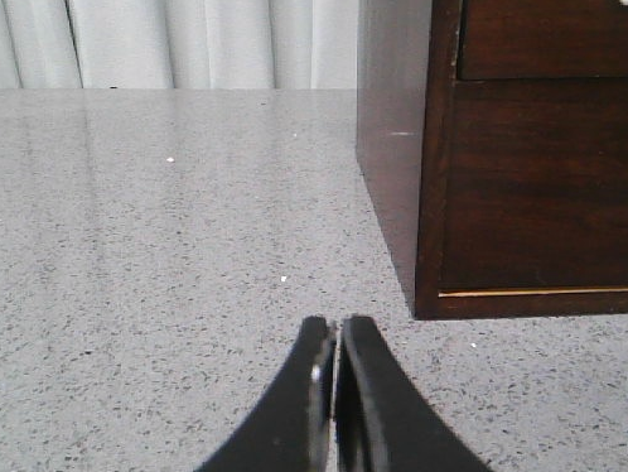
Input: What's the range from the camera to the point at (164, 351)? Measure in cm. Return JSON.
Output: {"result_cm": 28}
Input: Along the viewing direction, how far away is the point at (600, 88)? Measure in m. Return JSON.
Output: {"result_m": 0.26}
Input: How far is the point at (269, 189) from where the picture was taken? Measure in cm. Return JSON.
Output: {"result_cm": 46}
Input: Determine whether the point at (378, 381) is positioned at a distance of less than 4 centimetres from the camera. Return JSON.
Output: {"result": false}
